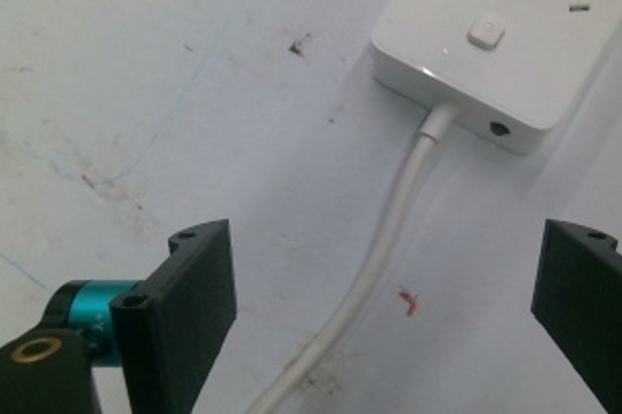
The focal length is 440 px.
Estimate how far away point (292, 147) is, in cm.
21.2
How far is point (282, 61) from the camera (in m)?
0.219
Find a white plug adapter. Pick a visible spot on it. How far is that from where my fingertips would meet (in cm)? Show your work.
Where the fingertips would meet: at (384, 272), depth ≈ 11.4 cm
White plug adapter: at (499, 55), depth ≈ 17.5 cm
Forward = object depth - fingertip depth = 17.5 - 11.4 = 6.1 cm
Right of the fingertips ≈ 5.2 cm
Down from the fingertips ≈ -8.3 cm
Straight-line distance = √(forward² + right² + down²) = √(6.1² + 5.2² + (-8.3)²) = 11.5 cm
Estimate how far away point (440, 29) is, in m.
0.180
